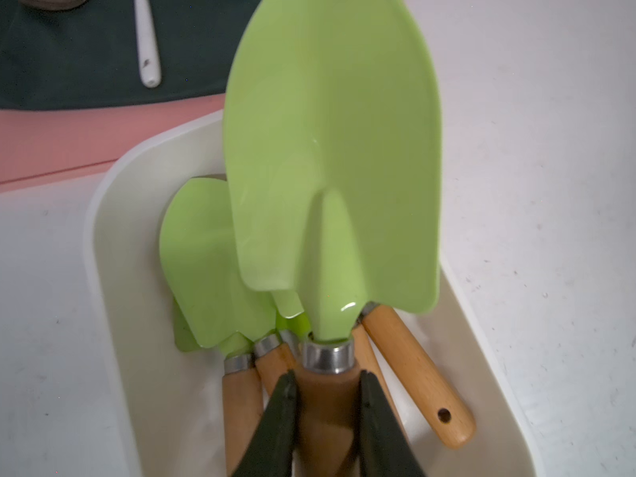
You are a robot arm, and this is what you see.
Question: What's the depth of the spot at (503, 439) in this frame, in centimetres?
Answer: approximately 12.7 cm

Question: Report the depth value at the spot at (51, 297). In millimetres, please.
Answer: approximately 193 mm

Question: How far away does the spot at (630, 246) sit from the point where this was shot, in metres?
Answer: approximately 0.197 m

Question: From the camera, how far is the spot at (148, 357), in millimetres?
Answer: approximately 147 mm

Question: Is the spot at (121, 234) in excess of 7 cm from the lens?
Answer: yes

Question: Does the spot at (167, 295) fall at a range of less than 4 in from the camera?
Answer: no

